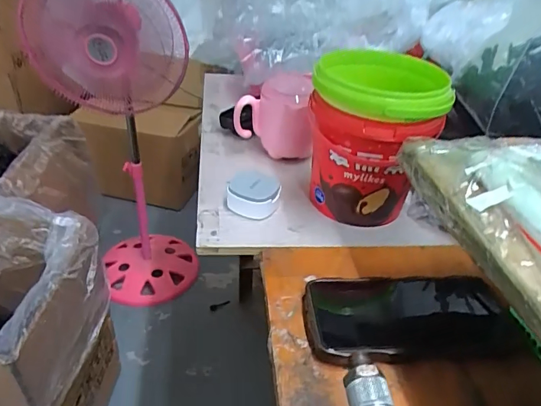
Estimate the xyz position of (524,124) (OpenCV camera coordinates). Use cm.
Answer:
(24.0, -7.4, 42.6)

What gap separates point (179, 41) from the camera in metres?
0.975

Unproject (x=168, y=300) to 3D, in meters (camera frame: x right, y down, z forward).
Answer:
(-0.297, 0.285, 1.310)

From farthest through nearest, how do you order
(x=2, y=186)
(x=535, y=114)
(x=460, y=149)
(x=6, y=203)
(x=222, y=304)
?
1. (x=222, y=304)
2. (x=2, y=186)
3. (x=6, y=203)
4. (x=535, y=114)
5. (x=460, y=149)

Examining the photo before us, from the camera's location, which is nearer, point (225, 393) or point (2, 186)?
point (2, 186)

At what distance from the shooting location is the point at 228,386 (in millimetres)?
1145

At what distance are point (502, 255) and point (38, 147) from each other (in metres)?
1.141

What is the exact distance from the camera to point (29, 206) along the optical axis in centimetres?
82.2

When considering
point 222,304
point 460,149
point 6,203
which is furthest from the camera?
point 222,304

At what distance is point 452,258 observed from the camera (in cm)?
43.8

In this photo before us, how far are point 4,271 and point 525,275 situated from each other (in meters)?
0.885

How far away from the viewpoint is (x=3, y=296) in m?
0.890

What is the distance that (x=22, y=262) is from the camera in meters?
0.848

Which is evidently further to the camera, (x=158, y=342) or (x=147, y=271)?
(x=147, y=271)

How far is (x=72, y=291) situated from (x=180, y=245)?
2.358ft

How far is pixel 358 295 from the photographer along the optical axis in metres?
0.518

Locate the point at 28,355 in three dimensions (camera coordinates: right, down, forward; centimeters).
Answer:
(-35.0, 22.0, 65.0)

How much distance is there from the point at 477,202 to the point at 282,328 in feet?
0.582

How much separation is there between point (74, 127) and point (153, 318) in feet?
1.916

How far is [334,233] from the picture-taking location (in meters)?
0.471

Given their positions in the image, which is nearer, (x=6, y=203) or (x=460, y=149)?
(x=460, y=149)

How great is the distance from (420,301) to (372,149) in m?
0.249

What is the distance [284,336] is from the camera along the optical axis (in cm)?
35.8
